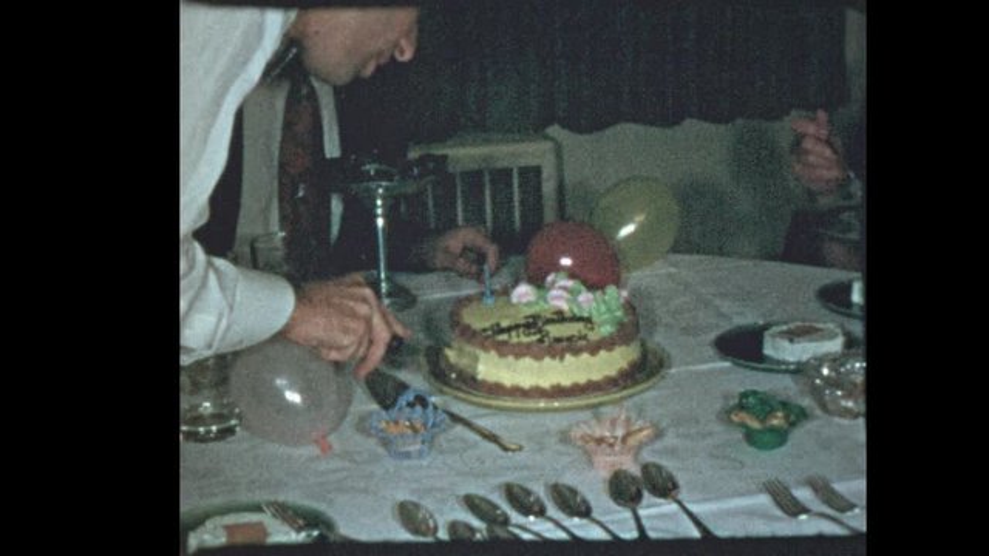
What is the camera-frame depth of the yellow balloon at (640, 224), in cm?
274.2
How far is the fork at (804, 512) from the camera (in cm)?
162.6
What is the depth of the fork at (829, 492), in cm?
165.0
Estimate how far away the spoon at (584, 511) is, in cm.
165.0
